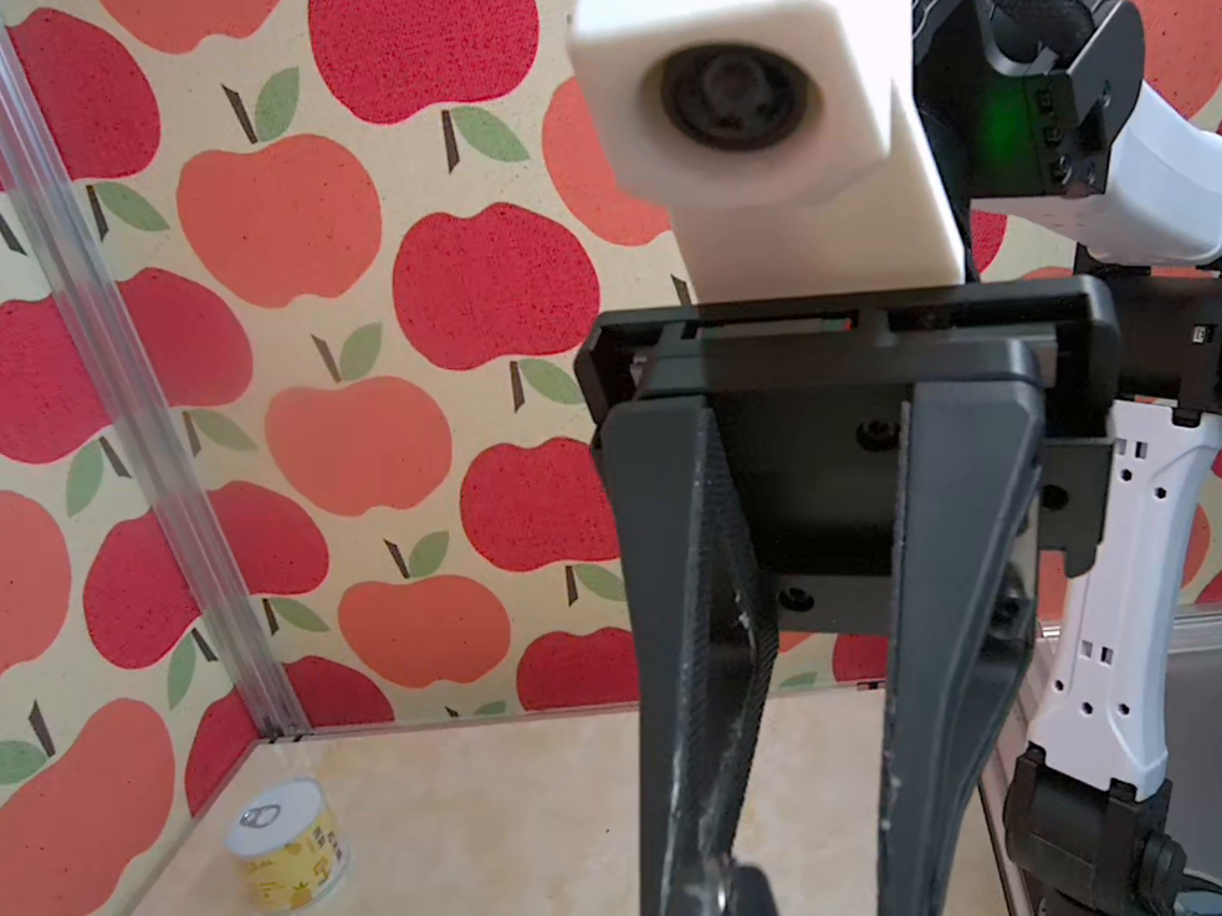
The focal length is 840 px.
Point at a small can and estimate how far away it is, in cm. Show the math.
Position in the image: (284, 844)
Opposite edges: (262, 794), (314, 901)
Size in pixels = sqrt((314 - 262)^2 + (901 - 794)^2) = 119 px
Physical size: about 9.2 cm
Depth = focal length * physical size / size in pixels = 840 * 9.2 / 119 = 64.9 cm
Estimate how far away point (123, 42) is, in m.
0.685
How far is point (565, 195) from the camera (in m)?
0.694
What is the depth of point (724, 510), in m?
0.154
